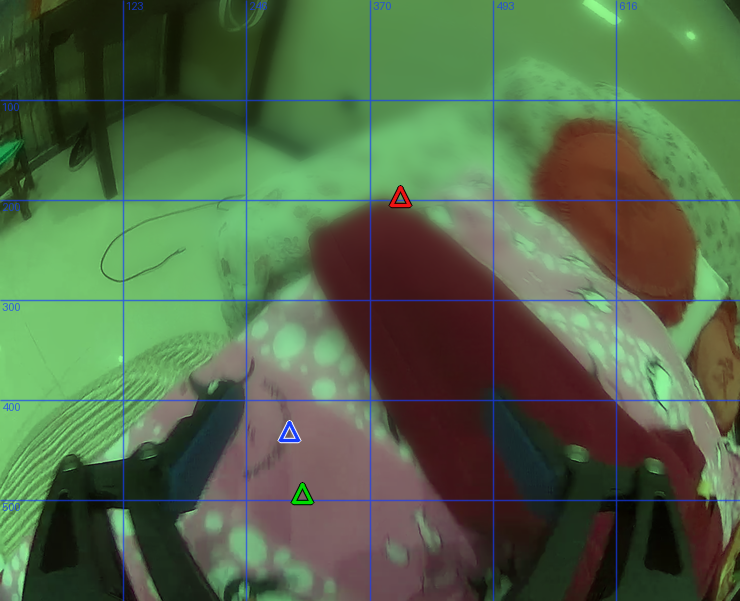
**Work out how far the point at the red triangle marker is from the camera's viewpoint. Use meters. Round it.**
0.35 metres

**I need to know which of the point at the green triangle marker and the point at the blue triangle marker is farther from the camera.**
The point at the blue triangle marker

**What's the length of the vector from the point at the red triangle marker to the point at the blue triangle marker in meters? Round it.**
0.29 metres

